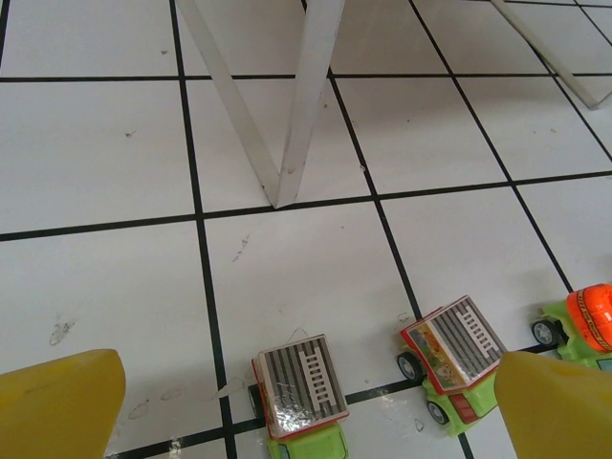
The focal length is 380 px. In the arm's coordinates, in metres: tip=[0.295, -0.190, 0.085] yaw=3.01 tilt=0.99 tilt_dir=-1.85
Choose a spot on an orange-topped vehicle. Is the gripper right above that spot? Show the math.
Orange-topped vehicle: pixel (575, 324)
Going straight down, the gripper lands at: (282, 390)
Offset right in the image: about 0.143 m
Offset up in the image: about 0.034 m
Image right, in the arm's axes = (cos(yaw), sin(yaw)) = (cos(3.01), sin(3.01)) = (-0.991, 0.131)
Image up, in the arm's axes = (-sin(yaw), cos(yaw)) = (-0.131, -0.991)
Move = offset right * image right + offset up * image up = 0.143 * (-0.991, 0.131) + 0.034 * (-0.131, -0.991) = (-0.146, -0.015) m
Target = tip + move = (0.295, -0.190) + (-0.146, -0.015) = (0.149, -0.205) m
Distance to move = sqrt((-0.146)^2 + (-0.015)^2) = 0.147 m
Lined up (within 0.02 m)? 0.147 >= 0.02, so no
